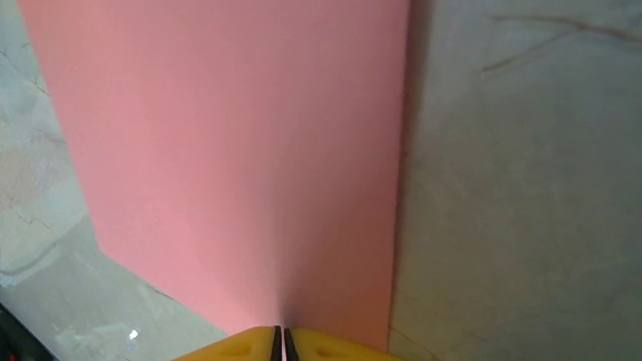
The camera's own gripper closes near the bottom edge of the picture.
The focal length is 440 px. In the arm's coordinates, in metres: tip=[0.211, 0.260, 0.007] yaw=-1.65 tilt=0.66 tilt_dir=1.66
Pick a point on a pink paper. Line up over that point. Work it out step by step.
Pink paper: at (241, 114)
Going straight down, the gripper lands at: (291, 341)
Gap right in the picture ≈ -0.009 m
Gap up in the picture ≈ 0.050 m
Picture right, in the arm's axes = (cos(yaw), sin(yaw)) = (cos(-1.65), sin(-1.65)) = (-0.079, -0.997)
Picture up, in the arm's axes = (-sin(yaw), cos(yaw)) = (0.997, -0.079)
Move = gap right × picture right + gap up × picture up = -0.009 × (-0.079, -0.997) + 0.050 × (0.997, -0.079) = (0.051, 0.005) m
Target = tip + move = (0.211, 0.260) + (0.051, 0.005) = (0.262, 0.265) m
Length of the move = √(0.051² + 0.005²) = 0.051 m
Lined up before moving (within 0.02 m)? 0.051 ≥ 0.02, so no
